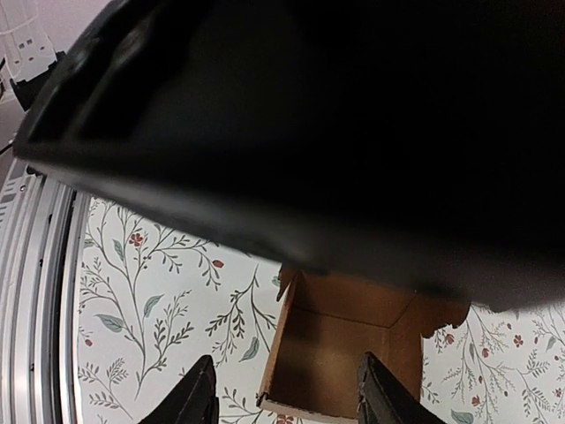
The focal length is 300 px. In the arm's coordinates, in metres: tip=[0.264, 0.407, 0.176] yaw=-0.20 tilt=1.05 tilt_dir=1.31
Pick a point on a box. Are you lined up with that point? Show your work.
Box: pixel (336, 317)
Going straight down, the gripper lands at: (271, 379)
Error right in the picture ≈ 0.064 m
Error up in the picture ≈ 0.060 m
Picture right, in the arm's axes = (cos(yaw), sin(yaw)) = (cos(-0.20), sin(-0.20)) = (0.980, -0.199)
Picture up, in the arm's axes = (-sin(yaw), cos(yaw)) = (0.199, 0.980)
Move = error right · picture right + error up · picture up = 0.064 · (0.980, -0.199) + 0.060 · (0.199, 0.980) = (0.075, 0.046) m
Goal = tip + move = (0.264, 0.407) + (0.075, 0.046) = (0.339, 0.453) m
Distance to move = √(0.075² + 0.046²) = 0.088 m
Lined up (within 0.02 m)? 0.088 ≥ 0.02, so no
